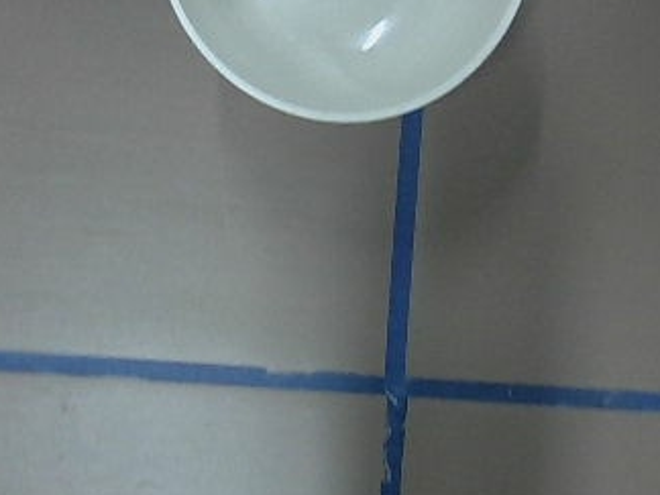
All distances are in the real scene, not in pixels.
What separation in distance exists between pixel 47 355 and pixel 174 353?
6.0cm

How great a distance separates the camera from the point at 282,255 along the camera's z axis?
0.452 meters

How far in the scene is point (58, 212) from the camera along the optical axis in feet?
1.479

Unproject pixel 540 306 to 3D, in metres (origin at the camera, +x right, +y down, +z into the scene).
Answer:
(0.102, 0.029, 0.454)

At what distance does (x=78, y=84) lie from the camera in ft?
1.468

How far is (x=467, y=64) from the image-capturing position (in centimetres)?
37.8

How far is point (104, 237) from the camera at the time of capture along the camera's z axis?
1.481 ft

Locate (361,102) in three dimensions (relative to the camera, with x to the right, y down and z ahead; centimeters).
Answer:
(1.3, -6.0, 39.4)

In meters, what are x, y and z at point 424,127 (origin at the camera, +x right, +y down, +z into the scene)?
(0.045, -0.057, 0.449)

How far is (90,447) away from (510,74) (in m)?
0.269

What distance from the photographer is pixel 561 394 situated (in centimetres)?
45.6

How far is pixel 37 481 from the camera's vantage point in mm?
458

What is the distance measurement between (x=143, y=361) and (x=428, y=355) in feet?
0.451

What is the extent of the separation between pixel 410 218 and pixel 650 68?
0.134 metres

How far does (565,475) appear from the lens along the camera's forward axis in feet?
1.504

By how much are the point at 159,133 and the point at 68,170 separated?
46mm

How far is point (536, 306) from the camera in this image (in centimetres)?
45.4

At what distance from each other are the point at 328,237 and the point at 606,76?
0.498 ft
